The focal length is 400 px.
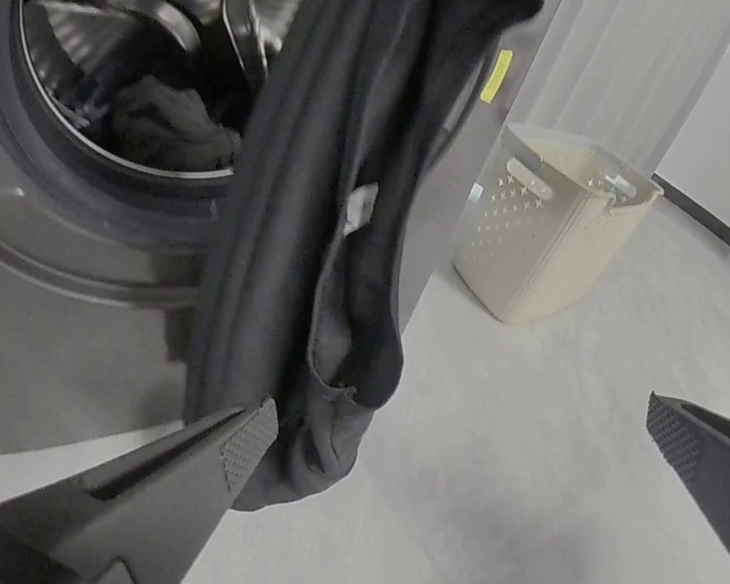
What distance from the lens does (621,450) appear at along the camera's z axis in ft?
2.104

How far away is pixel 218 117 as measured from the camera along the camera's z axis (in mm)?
473

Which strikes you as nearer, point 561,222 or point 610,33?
point 561,222

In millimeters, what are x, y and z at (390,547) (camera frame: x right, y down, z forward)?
(20, 331, 481)

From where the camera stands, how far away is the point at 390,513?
51.3cm

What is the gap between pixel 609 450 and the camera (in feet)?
2.093

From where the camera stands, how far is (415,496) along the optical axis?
21.10 inches

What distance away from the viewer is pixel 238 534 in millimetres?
454

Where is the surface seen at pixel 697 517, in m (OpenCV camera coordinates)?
(0.585, 0.474, 0.545)

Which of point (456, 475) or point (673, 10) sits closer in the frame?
point (456, 475)

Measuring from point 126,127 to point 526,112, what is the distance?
1.059 metres

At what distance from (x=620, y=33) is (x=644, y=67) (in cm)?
32.9

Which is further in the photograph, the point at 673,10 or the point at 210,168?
the point at 673,10

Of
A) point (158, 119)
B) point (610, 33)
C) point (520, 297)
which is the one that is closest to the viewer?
point (158, 119)

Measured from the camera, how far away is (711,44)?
1.214 metres

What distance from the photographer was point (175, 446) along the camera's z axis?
8.4 centimetres

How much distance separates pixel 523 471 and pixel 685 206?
2211mm

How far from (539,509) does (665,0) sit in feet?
5.313

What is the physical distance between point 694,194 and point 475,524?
233.3cm

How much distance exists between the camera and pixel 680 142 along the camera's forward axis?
172.9 cm

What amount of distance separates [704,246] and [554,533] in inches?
73.66

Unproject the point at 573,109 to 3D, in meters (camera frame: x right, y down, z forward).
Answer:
(0.713, -0.619, 1.129)

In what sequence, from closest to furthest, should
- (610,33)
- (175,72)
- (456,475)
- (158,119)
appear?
(158,119) < (175,72) < (456,475) < (610,33)
